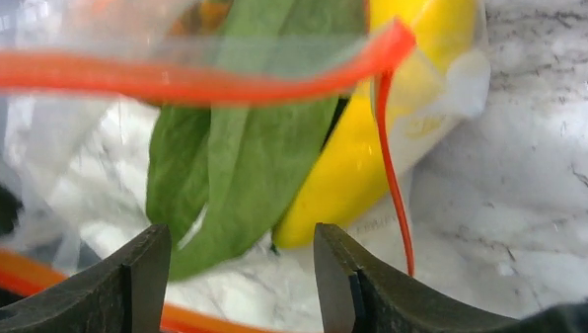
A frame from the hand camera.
point-to-point distance the surface at (97, 142)–the surface at (555, 293)	37 centimetres
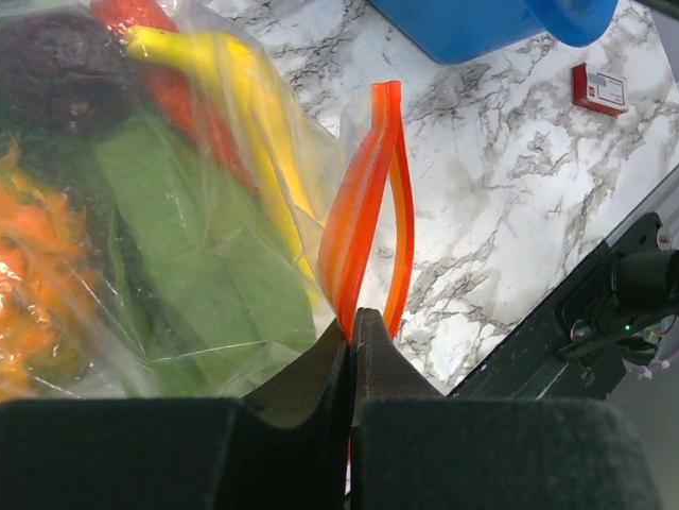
point-to-point distance the surface at (127, 78)–the surface at (433, 191)	23 centimetres
